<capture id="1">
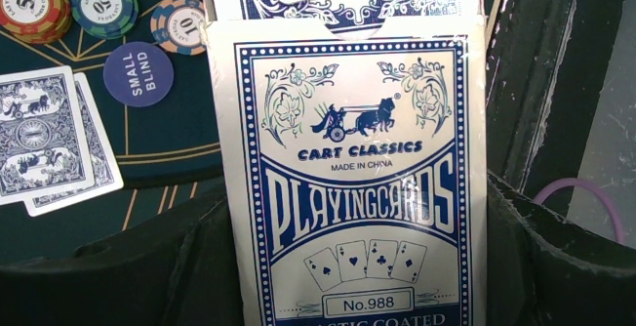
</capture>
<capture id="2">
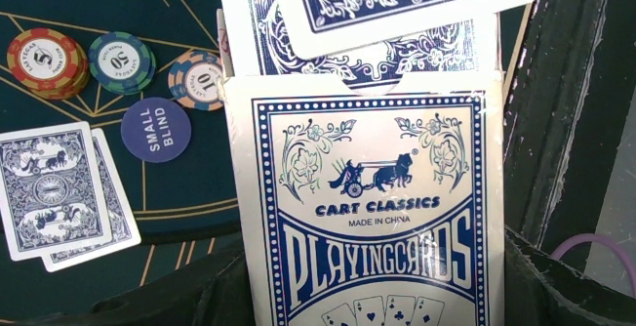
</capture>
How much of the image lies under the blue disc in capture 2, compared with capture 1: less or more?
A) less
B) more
A
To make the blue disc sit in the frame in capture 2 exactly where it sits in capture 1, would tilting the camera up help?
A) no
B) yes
A
